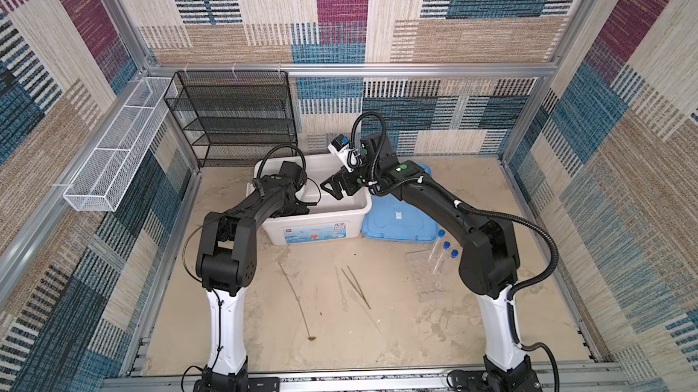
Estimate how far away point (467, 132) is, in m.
1.212
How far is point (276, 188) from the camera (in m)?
0.734
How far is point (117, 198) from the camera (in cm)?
68.9
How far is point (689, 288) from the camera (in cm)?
62.1
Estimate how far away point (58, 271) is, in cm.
65.4
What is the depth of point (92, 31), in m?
0.769
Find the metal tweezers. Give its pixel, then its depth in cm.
(360, 293), 90.1 cm
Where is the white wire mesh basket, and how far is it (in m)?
(103, 185), 0.711 m
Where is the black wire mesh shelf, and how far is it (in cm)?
(223, 114), 110.9 cm
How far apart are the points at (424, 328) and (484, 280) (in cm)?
35.7
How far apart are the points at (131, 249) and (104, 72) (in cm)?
46.1
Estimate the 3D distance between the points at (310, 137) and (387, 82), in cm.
34.2
